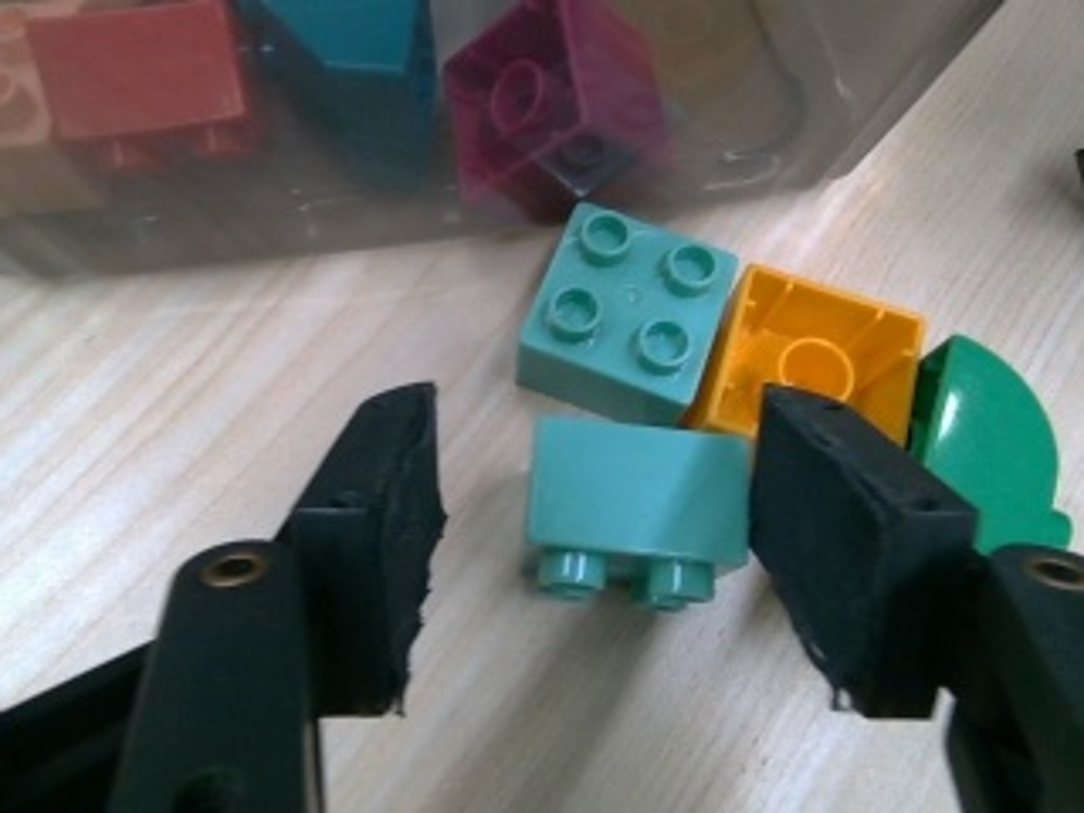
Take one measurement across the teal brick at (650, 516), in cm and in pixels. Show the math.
True span ≈ 2.9 cm
Edges: (530, 504), (746, 527)
Apparent span = √((746 − 530)² + (527 − 504)²) = 217 px
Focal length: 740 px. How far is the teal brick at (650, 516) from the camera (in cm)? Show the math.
Depth = focal length × true span ÷ apparent span = 740 × 2.9 ÷ 217 = 9.9 cm
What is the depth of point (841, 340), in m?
0.13
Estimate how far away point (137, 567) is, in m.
0.13
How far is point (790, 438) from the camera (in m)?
0.09
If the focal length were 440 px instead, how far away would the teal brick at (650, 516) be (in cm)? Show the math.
Depth = focal length × true span ÷ apparent span = 440 × 2.9 ÷ 217 = 5.9 cm
